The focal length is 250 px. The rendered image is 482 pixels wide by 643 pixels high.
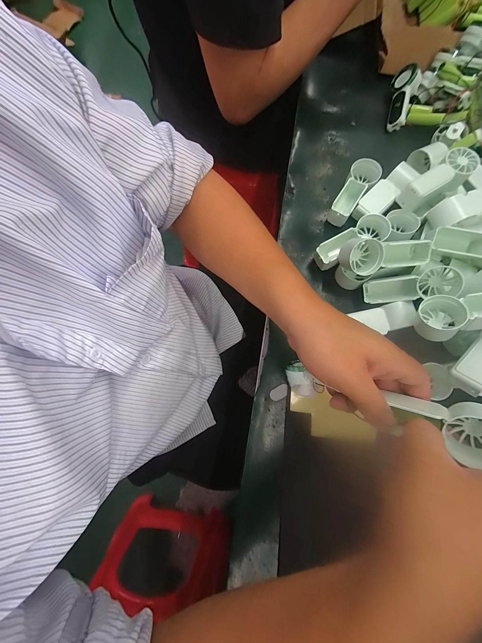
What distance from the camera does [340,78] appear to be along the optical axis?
41.8 centimetres

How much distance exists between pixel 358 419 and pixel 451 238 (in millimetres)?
239

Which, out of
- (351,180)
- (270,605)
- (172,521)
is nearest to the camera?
(270,605)

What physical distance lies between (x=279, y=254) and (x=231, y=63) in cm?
29.6

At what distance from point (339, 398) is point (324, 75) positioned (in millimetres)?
529

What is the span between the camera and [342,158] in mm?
379

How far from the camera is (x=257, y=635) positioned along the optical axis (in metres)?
0.16

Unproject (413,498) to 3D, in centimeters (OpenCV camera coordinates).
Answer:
(10.2, 10.5, 14.9)

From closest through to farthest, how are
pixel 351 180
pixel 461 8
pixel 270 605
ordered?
pixel 270 605
pixel 351 180
pixel 461 8

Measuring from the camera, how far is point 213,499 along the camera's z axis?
925mm

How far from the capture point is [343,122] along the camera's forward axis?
39.7 cm

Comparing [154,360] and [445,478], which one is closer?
[445,478]

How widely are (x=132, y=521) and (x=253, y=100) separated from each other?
1.15 metres

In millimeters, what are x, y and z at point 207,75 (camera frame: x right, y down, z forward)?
(-50, -360, 369)

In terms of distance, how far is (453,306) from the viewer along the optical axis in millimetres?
265

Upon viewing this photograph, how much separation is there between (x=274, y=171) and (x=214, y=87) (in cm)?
24.9

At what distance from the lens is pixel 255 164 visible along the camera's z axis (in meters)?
0.61

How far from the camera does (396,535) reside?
5.73 inches

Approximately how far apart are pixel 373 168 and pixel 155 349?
0.38 m

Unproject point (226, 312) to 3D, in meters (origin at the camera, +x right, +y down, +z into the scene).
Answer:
(-0.027, -0.017, 0.482)

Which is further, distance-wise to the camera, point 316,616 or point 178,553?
point 178,553

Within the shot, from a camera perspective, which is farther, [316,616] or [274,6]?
[274,6]

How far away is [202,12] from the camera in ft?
0.95
